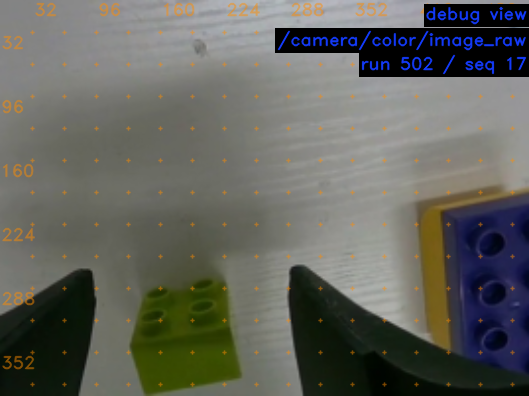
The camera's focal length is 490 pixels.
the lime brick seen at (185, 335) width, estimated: 3.1 centimetres
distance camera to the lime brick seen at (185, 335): 14.6 centimetres
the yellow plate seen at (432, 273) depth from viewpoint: 16.5 centimetres
